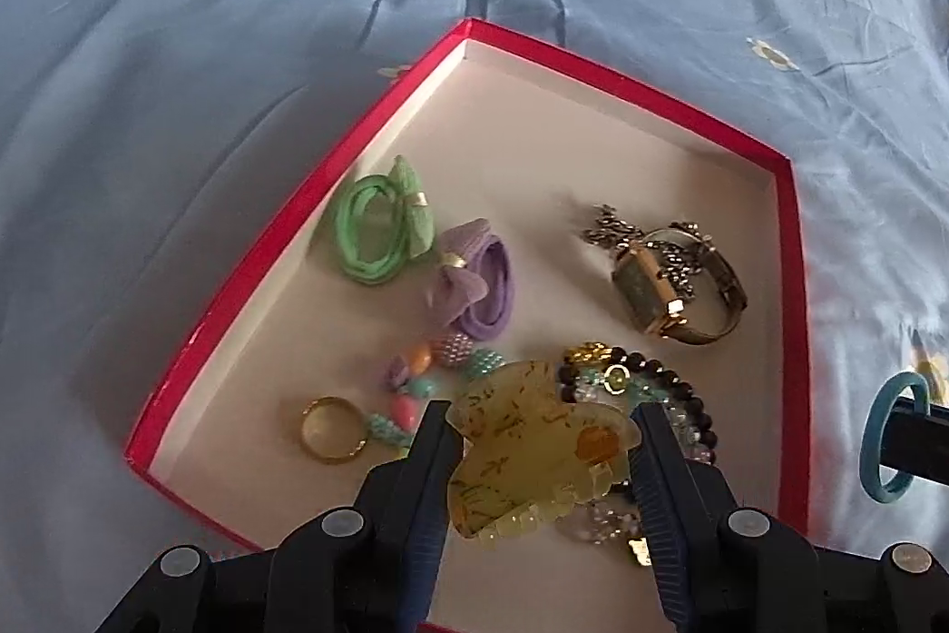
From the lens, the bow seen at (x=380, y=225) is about 21 cm away.
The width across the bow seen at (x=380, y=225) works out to 4 cm.
